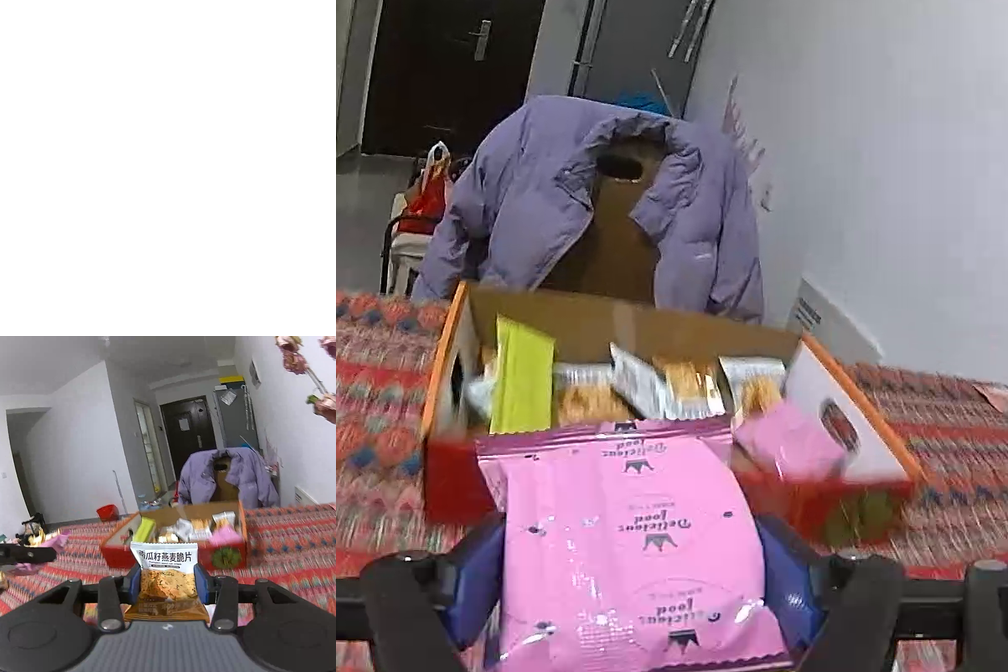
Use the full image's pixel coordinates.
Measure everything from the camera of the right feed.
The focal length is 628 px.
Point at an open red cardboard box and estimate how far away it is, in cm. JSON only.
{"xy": [458, 486], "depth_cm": 33.9}
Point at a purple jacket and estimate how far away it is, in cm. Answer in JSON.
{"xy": [592, 201], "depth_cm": 119.4}
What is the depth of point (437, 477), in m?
0.335
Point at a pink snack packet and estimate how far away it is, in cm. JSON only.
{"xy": [634, 553], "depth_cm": 13.0}
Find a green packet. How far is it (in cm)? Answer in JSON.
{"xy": [520, 377], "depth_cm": 44.7}
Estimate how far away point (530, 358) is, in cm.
46.4
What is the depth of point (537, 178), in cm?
115.0
